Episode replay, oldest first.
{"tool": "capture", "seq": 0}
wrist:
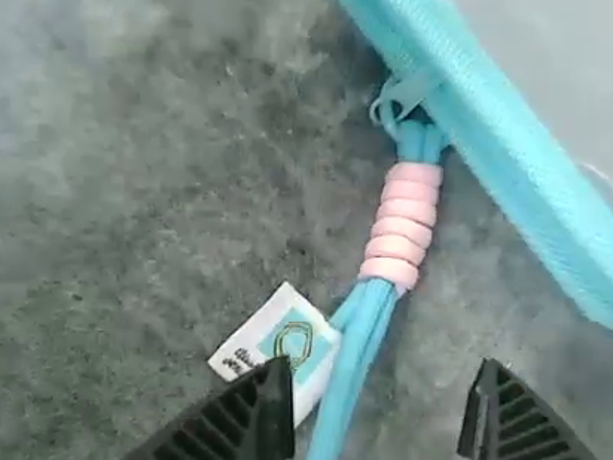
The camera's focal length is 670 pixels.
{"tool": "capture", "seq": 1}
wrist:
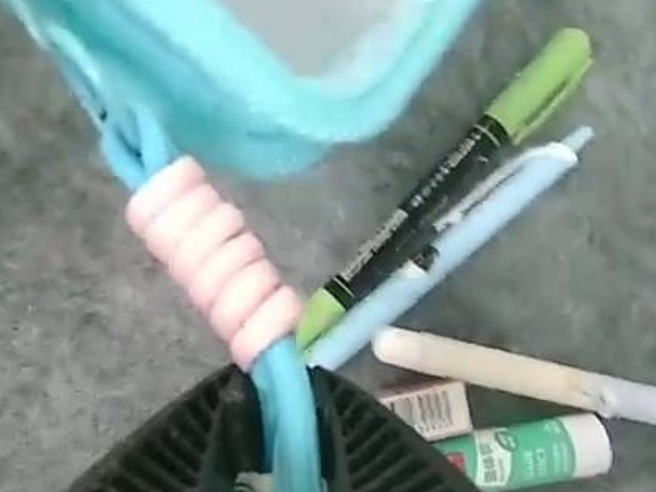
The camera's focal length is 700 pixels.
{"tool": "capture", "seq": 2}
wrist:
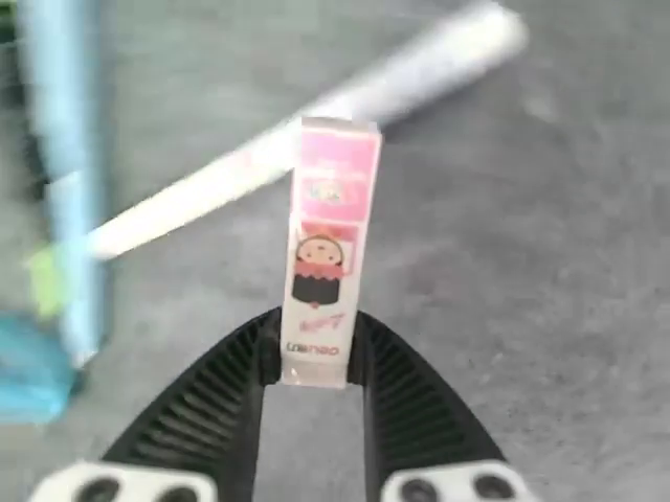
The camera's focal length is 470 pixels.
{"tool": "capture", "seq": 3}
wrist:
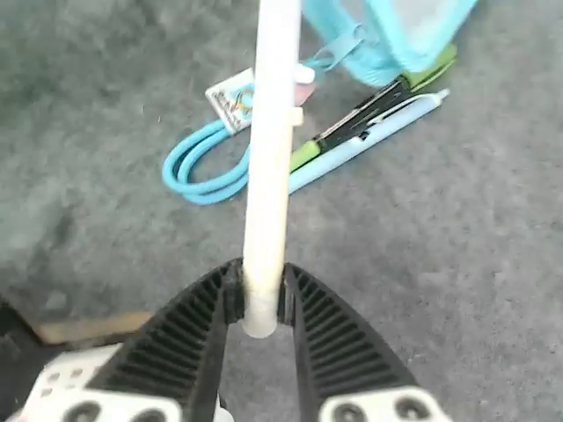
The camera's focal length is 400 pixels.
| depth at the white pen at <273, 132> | 11.6 cm |
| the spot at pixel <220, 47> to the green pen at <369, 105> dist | 9.7 cm |
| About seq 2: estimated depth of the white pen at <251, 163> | 14.8 cm |
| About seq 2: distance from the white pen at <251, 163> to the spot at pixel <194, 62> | 3.4 cm |
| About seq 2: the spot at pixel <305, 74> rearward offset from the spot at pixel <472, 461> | 6.2 cm |
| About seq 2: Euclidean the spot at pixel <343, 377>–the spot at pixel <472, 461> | 4.6 cm |
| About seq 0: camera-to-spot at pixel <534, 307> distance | 17.4 cm |
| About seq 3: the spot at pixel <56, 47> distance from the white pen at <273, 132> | 16.7 cm |
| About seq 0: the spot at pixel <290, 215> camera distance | 17.5 cm |
